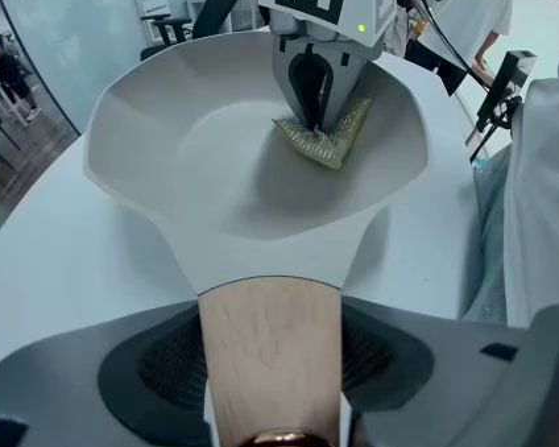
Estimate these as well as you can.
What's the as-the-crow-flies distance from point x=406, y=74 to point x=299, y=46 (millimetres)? approx 489 mm
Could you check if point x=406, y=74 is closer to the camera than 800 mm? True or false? True.
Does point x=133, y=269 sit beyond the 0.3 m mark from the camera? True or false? False.
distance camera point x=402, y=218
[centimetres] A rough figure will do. It's 22 cm away.
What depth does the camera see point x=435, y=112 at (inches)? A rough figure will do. It's 13 in away.
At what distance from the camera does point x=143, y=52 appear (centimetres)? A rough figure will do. About 104 cm.
